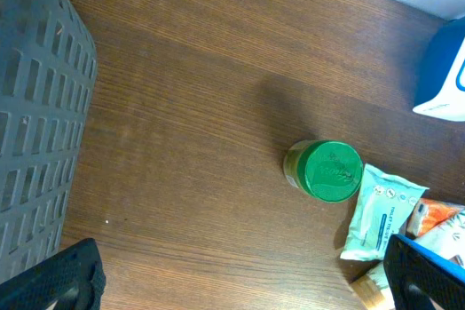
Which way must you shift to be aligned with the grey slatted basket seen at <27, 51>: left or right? The grey slatted basket seen at <27, 51>? left.
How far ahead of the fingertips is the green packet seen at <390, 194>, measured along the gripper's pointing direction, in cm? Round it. Something like 24 cm.
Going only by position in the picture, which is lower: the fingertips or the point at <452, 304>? The point at <452, 304> is lower in the picture.
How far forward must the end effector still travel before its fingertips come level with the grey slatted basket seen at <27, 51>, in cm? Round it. About 12 cm, forward only.
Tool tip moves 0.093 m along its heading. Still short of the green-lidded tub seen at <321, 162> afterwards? yes
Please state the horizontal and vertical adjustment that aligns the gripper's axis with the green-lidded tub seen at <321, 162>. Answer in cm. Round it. Move the gripper 8 cm to the right and 7 cm down.
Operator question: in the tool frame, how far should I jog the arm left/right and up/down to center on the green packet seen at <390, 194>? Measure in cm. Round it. The sideways and vertical offset from the gripper's axis to the green packet seen at <390, 194> is 19 cm to the right and 14 cm down.
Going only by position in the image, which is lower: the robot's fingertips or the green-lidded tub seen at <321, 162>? The robot's fingertips are lower in the image.
